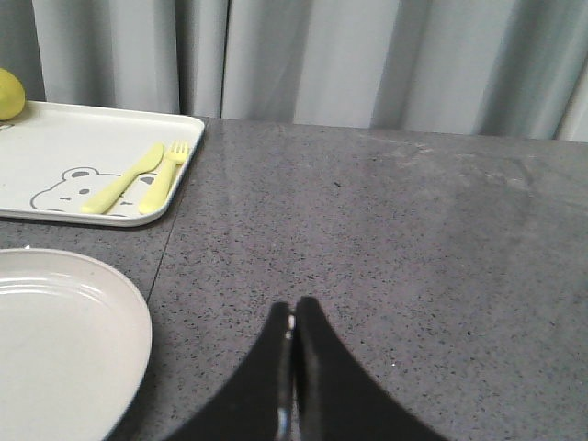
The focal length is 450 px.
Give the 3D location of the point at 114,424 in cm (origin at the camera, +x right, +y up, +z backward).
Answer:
(-8.6, -10.4, -22.2)

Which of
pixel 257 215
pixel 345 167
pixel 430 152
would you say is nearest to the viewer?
pixel 257 215

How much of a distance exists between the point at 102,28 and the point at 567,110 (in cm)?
70.9

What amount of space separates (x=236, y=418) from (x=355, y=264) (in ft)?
1.111

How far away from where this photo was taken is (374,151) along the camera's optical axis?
2.038 ft

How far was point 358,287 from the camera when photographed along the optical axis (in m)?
0.372

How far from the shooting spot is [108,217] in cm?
39.6

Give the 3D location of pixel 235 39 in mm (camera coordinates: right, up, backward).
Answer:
(-76, 234, -622)

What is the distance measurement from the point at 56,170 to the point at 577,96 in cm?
73.2

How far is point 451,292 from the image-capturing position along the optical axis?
14.86 inches

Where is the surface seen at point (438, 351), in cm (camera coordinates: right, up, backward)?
(10.4, -10.0, -32.0)

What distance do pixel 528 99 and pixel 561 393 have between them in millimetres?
542

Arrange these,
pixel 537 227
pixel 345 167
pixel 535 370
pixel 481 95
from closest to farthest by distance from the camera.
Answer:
pixel 535 370, pixel 537 227, pixel 345 167, pixel 481 95

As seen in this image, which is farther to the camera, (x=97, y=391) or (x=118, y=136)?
(x=118, y=136)

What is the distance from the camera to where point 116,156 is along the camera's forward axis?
0.523 m

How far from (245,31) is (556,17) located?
439 millimetres

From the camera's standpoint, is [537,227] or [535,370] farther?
[537,227]

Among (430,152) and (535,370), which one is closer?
(535,370)

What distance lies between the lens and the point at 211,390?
0.278 meters

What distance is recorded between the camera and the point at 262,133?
2.090ft

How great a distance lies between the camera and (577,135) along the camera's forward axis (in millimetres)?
724

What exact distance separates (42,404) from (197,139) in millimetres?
361

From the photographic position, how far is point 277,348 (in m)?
0.087
